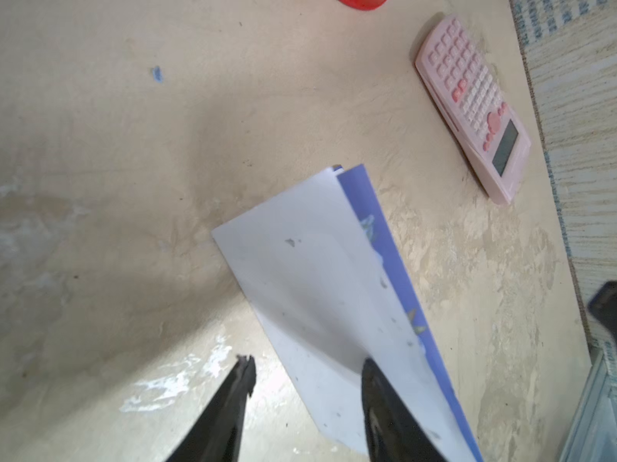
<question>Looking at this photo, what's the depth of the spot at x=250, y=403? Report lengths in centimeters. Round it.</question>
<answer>13cm</answer>
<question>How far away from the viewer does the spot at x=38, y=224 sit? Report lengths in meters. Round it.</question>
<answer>0.09m</answer>
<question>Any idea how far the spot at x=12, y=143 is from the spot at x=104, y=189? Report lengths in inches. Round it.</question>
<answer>1in</answer>
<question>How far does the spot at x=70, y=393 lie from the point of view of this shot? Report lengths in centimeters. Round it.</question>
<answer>10cm</answer>
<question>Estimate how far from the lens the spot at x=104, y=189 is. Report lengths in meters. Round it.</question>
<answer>0.10m</answer>
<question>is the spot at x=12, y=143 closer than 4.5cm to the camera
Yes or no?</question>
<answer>no</answer>
